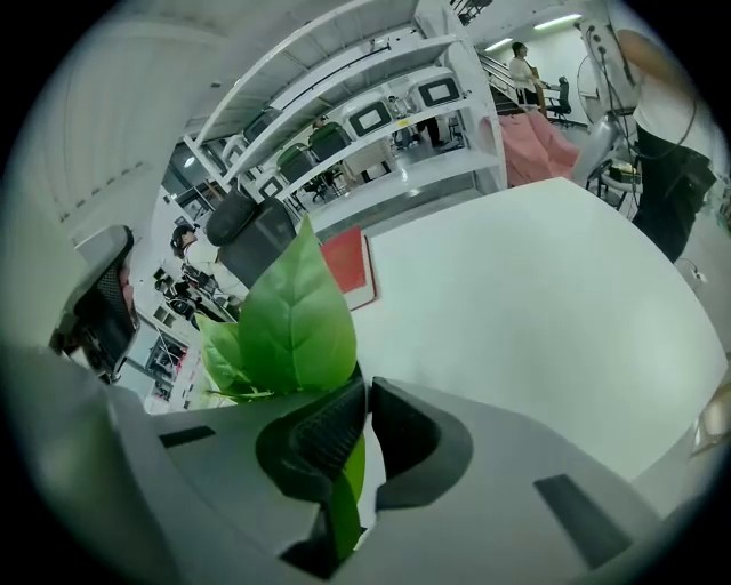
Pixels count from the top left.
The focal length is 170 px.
Is the spot at (415, 259) or is the spot at (394, 191) the farther one from the camera? spot at (394, 191)
Let me know the depth of the spot at (408, 248). Answer in inches. 15.3
How far does the camera sit from the spot at (326, 166)? Answer in inches. 39.4
For this image, determine the depth of the spot at (369, 374). Answer in inches. 9.9
